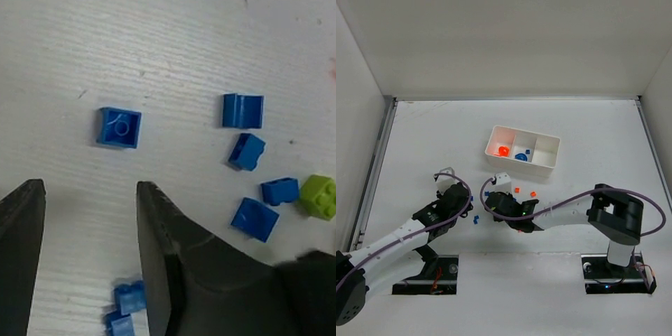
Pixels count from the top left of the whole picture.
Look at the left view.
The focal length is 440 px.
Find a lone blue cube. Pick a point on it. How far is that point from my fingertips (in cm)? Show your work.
Where the fingertips would meet: at (96, 189), depth ≈ 14.9 cm
Lone blue cube: at (119, 128), depth ≈ 19.0 cm
Ahead = object depth − fingertip depth = 19.0 − 14.9 = 4.1 cm
Right of the fingertips ≈ 0.8 cm
Down from the fingertips ≈ -2.2 cm
Distance = √(ahead² + right² + down²) = √(4.1² + 0.8² + (-2.2)²) = 4.7 cm
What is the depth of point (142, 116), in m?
0.198
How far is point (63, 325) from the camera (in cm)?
19.3
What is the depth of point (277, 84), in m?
0.216
